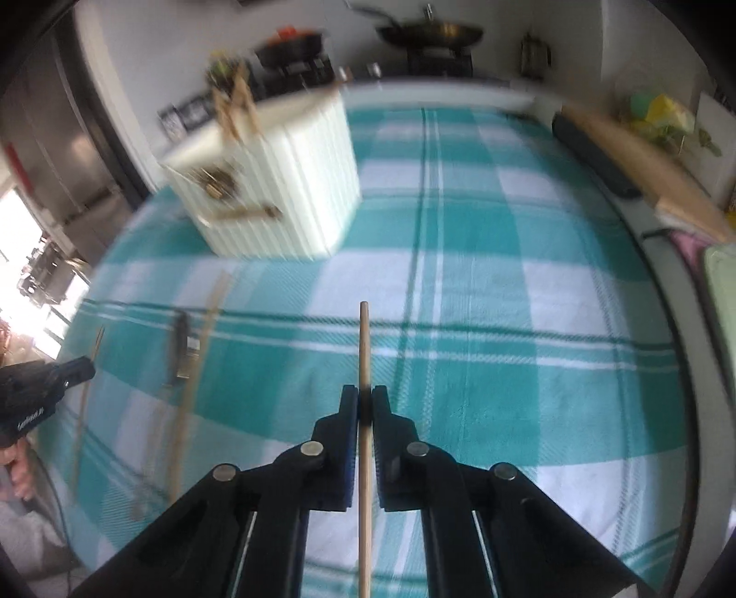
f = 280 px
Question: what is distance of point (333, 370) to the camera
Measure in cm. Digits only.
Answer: 20

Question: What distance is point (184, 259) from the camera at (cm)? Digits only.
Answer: 31

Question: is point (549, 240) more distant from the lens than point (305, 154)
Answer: Yes.

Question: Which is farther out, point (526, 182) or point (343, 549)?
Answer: point (526, 182)

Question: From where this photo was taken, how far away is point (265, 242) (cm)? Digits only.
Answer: 25

